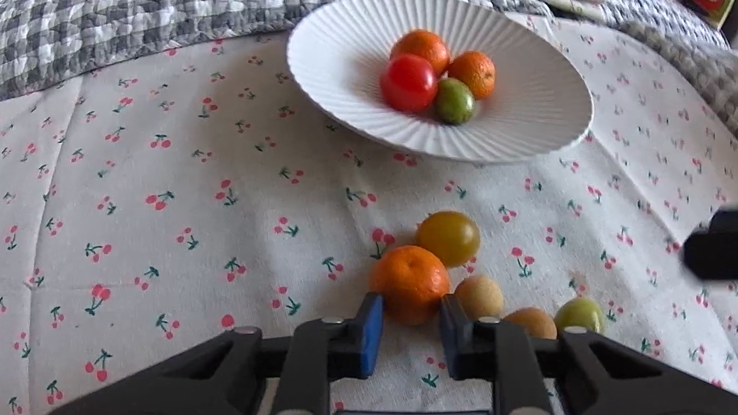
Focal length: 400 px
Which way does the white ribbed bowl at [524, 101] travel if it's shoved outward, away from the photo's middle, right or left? right
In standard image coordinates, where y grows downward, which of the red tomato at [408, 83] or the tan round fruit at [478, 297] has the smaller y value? the red tomato
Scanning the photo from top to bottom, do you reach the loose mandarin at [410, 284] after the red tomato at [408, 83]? yes
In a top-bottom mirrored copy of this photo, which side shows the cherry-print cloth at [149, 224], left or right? left
